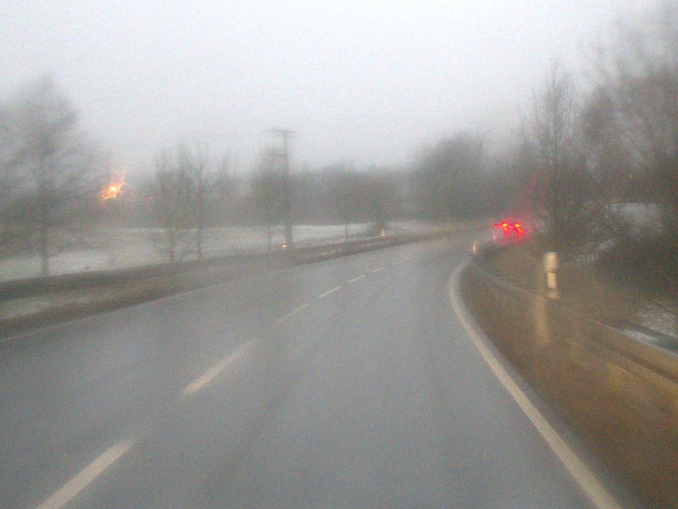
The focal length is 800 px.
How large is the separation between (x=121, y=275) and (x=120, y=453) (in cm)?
1207

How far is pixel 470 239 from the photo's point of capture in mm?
33744

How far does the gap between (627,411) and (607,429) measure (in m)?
0.66

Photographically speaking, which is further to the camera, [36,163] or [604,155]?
[36,163]

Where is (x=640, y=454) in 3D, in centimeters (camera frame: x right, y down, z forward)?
(230, 145, 602)

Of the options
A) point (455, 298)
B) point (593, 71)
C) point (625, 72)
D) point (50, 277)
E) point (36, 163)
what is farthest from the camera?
point (36, 163)

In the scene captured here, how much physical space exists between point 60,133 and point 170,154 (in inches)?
860

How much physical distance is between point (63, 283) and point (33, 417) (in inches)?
342

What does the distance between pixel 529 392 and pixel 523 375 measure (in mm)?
1493

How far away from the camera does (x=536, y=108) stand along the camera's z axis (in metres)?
35.1

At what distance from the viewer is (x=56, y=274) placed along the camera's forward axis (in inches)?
572

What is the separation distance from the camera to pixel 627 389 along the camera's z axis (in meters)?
8.25

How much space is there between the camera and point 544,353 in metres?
11.0

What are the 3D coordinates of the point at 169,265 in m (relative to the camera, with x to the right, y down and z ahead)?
(-7.44, 0.45, 35.78)

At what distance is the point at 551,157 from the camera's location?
35180mm

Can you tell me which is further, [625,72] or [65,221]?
[65,221]

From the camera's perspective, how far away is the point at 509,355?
10.6 m

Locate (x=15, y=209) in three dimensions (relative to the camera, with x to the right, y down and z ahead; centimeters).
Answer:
(-843, -113, 2147)

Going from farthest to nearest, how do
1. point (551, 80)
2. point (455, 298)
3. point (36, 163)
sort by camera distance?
1. point (36, 163)
2. point (551, 80)
3. point (455, 298)

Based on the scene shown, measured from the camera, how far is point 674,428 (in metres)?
6.78

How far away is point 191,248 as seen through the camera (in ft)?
118

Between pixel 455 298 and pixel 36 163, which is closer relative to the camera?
pixel 455 298

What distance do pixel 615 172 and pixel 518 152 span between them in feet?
50.8
